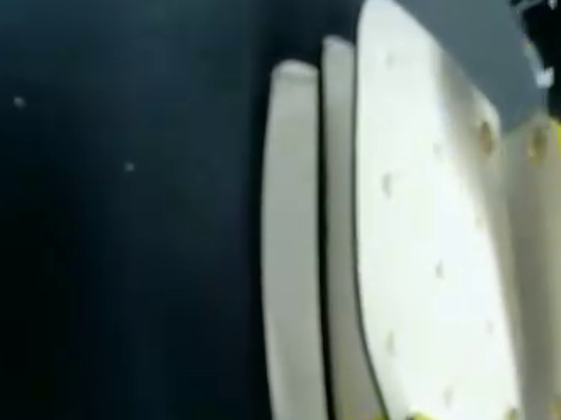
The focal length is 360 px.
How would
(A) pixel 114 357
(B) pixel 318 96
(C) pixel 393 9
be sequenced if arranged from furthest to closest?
(B) pixel 318 96
(C) pixel 393 9
(A) pixel 114 357

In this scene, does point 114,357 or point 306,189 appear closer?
point 114,357

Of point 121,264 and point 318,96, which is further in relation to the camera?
point 318,96

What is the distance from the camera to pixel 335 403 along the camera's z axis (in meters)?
0.127

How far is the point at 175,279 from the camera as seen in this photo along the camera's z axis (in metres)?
0.120

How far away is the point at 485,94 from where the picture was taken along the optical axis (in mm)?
287

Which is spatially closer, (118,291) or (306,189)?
(118,291)

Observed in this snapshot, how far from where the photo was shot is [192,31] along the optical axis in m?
0.149

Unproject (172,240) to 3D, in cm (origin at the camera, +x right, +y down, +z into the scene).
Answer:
(-3.8, 0.9, 12.4)

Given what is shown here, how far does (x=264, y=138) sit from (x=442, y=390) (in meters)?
0.123

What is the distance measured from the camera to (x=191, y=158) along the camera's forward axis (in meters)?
0.135

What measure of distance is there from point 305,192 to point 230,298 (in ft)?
0.181

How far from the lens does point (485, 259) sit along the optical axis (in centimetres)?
14.4

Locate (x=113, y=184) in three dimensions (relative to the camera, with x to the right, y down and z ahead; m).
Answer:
(-0.060, -0.011, 0.118)

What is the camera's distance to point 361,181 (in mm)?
111

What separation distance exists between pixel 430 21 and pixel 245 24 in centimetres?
19.0

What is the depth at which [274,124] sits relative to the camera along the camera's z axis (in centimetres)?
15.8

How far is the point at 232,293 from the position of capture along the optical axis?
0.422 ft

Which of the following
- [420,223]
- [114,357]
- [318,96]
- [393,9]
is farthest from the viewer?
[318,96]

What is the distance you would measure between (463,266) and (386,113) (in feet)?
0.229

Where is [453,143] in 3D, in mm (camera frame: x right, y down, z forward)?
(76, -33, 150)

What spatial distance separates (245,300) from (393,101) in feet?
0.305

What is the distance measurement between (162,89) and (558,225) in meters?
0.179
